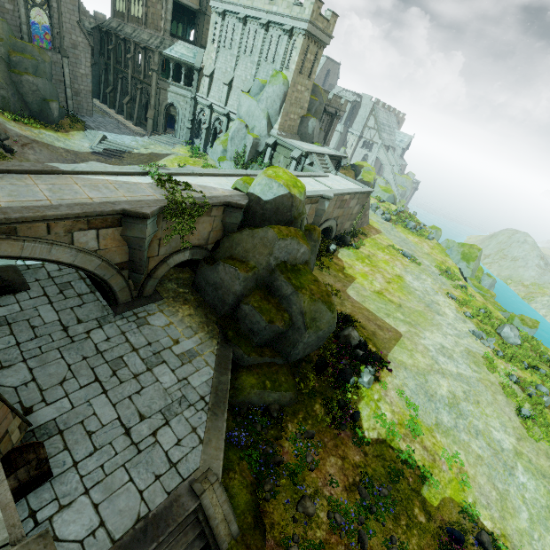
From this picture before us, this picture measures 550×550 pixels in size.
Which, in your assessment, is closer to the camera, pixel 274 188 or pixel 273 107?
pixel 274 188

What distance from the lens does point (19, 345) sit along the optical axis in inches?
406

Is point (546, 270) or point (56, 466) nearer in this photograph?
point (56, 466)

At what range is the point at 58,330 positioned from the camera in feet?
36.9

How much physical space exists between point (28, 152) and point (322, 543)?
33.4 m

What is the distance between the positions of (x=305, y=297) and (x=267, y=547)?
864 centimetres

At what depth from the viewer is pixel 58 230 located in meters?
9.36

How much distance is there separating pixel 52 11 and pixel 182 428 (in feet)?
137

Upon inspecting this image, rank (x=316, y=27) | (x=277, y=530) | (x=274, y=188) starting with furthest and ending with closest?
1. (x=316, y=27)
2. (x=274, y=188)
3. (x=277, y=530)

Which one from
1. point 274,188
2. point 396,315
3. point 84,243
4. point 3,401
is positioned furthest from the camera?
point 396,315

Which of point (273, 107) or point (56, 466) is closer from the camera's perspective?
point (56, 466)

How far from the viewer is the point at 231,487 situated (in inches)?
375

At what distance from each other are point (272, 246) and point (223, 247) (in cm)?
325

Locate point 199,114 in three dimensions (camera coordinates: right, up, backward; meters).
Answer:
(-9.65, 20.36, -35.97)

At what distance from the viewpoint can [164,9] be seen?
103 feet

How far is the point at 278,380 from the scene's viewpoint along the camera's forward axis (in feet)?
42.8

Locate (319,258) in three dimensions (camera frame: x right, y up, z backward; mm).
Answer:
(3600, 1323, -22863)

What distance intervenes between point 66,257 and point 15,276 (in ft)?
16.7

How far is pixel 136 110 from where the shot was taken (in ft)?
121

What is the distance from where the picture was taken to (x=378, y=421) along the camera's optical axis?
41.9 feet

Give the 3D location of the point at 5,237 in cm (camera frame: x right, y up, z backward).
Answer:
(-794, 111, -832)

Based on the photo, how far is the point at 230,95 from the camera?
31731mm

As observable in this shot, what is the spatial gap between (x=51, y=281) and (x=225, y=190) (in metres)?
9.57
